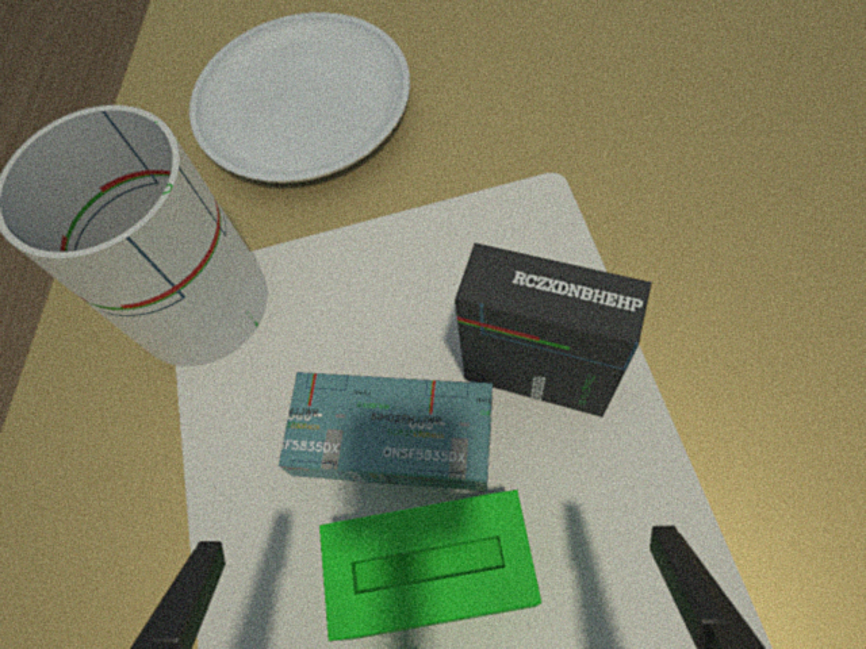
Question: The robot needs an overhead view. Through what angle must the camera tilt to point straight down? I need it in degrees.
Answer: 26

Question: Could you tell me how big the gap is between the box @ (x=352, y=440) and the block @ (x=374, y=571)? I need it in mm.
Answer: 9

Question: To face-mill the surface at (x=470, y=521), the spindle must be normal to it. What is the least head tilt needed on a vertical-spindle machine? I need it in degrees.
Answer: 0

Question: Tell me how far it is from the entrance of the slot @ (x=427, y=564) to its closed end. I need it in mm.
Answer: 8

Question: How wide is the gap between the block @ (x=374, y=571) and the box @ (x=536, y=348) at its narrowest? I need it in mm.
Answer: 49

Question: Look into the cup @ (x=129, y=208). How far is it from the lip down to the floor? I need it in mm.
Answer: 100

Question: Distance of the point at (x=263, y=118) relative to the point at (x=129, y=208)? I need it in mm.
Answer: 112

